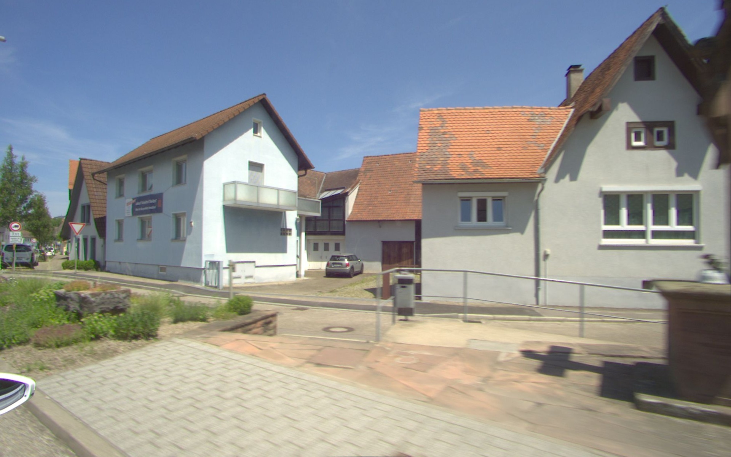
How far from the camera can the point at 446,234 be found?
13.1m

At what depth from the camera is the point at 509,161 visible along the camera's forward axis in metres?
13.2

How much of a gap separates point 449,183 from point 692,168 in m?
7.76

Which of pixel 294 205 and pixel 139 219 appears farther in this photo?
pixel 139 219

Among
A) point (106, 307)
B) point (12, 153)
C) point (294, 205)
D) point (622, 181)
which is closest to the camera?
point (106, 307)

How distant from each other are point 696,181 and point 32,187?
37854 millimetres

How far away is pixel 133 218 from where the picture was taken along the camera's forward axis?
21.8 m

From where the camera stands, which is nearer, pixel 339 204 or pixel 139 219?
pixel 139 219

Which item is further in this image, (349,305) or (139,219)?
(139,219)

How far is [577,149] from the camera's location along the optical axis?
1261 cm

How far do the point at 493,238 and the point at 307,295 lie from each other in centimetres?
709

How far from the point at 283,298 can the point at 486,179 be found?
8137mm

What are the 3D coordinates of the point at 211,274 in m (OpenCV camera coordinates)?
(-6.97, 1.66, 16.83)

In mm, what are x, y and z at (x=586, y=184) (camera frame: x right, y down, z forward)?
(7339, -1618, 12426)

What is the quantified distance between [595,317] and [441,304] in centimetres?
443

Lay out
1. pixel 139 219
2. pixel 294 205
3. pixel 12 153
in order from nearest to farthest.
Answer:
1. pixel 294 205
2. pixel 139 219
3. pixel 12 153

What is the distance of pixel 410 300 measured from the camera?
6.62 metres

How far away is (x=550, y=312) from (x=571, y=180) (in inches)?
173

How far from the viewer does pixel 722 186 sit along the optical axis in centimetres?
1189

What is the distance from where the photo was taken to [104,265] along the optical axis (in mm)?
25157

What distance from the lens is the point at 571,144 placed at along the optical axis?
12.6 meters

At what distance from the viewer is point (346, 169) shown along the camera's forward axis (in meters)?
34.2

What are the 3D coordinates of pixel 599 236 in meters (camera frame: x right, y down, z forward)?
(7.69, 0.03, 12.34)
